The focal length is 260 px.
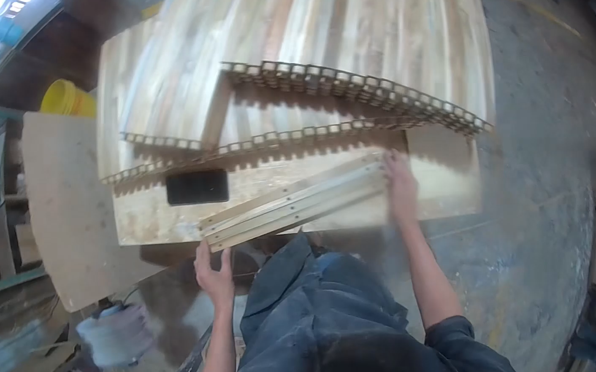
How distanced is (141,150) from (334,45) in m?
0.454

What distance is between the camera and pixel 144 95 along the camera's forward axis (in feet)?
1.416

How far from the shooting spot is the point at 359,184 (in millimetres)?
562

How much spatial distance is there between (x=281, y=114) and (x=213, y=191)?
237 millimetres

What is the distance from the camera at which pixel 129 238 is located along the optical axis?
58.3cm

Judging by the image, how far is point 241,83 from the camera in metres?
0.494

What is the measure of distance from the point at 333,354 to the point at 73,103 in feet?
6.445

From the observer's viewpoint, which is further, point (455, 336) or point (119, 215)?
point (119, 215)

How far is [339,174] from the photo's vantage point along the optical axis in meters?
0.563

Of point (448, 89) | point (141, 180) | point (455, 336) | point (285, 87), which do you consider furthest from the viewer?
point (141, 180)

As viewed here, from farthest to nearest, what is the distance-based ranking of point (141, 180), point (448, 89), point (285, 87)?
1. point (141, 180)
2. point (285, 87)
3. point (448, 89)

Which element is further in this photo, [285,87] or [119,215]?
[119,215]

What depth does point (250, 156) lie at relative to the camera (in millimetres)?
573

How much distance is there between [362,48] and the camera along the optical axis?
0.403 metres

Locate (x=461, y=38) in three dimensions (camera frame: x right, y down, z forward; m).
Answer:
(0.355, -0.320, 0.403)

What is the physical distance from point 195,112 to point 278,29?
0.212 m

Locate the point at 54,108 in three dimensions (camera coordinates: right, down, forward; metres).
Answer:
(-1.686, -0.638, 1.174)

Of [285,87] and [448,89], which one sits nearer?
[448,89]

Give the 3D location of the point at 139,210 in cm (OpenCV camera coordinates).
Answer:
(-41.2, 5.6, 58.7)

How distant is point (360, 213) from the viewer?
580mm

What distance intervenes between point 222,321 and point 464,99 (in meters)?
0.647

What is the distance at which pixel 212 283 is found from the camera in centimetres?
49.2

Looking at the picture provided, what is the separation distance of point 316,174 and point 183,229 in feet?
1.132
